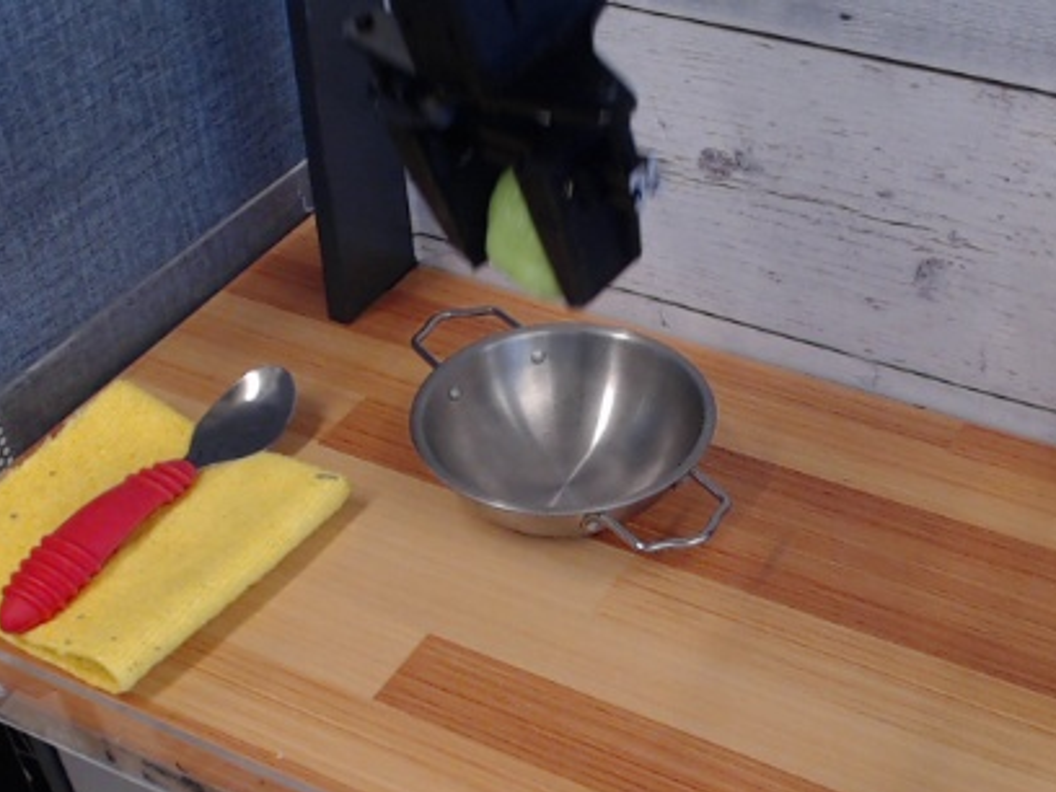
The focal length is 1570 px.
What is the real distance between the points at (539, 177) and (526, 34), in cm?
3.5
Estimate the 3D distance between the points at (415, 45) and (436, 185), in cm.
4.7
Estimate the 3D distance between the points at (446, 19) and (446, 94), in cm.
2.3
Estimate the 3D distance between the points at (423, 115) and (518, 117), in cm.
2.9
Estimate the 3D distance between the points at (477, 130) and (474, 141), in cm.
0.5
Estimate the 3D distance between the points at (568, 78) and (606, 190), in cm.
2.8
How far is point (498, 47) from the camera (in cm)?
38.5
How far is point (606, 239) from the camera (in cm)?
42.8
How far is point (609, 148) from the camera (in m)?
0.383
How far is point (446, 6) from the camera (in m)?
0.372
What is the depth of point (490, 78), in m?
0.387
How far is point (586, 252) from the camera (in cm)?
41.3
